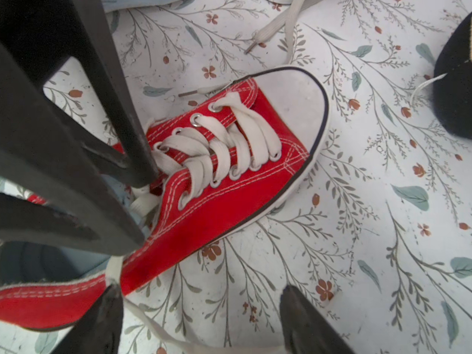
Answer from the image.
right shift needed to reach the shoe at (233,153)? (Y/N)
Y
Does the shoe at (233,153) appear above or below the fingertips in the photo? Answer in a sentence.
The shoe at (233,153) appears above the fingertips in the photo.
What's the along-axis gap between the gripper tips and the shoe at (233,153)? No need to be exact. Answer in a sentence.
Measured along the approach axis, the fingertips are short of the shoe at (233,153) by 0.08 m.
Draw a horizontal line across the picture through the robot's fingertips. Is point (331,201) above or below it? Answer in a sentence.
Point (331,201) appears above the robot's fingertips in the picture.
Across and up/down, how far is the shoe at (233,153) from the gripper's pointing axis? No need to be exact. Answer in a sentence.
To line the gripper up with the shoe at (233,153) in its own frame, it should move 0.02 m right and 0.02 m up.
